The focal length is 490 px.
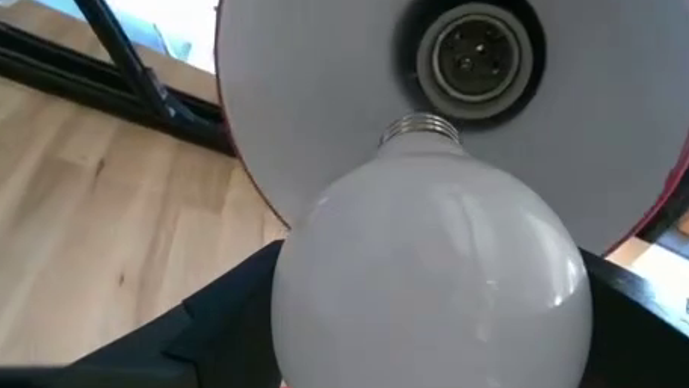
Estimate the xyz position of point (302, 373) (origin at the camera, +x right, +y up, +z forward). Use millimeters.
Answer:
(-6, -28, 77)

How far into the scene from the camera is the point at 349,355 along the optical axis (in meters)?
0.072

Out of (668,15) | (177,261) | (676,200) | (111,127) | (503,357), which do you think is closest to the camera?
(503,357)

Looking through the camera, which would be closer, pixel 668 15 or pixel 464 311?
pixel 464 311

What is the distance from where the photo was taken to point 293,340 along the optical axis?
0.254 ft

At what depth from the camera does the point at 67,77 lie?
21.91 inches

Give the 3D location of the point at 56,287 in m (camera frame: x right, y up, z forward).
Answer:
(-0.218, -0.071, 0.385)

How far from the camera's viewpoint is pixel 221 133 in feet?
1.993

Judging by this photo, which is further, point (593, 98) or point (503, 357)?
point (593, 98)

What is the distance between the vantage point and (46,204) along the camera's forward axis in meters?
0.437

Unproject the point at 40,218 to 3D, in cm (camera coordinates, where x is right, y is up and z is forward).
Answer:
(-25.5, -2.0, 42.5)

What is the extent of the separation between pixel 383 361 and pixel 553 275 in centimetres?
2.9

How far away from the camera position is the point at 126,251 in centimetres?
44.0

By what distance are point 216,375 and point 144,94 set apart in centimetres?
55.4

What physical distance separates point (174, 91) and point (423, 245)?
0.609m

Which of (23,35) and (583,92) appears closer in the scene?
(583,92)

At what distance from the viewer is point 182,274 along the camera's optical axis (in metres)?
0.450

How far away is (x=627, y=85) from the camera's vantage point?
14.0 cm

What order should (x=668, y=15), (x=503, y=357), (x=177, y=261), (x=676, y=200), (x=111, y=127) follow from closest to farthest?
(x=503, y=357) → (x=668, y=15) → (x=177, y=261) → (x=111, y=127) → (x=676, y=200)

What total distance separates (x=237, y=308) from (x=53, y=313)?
359mm

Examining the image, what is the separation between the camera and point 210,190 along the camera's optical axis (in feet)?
1.809

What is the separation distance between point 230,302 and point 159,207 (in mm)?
452
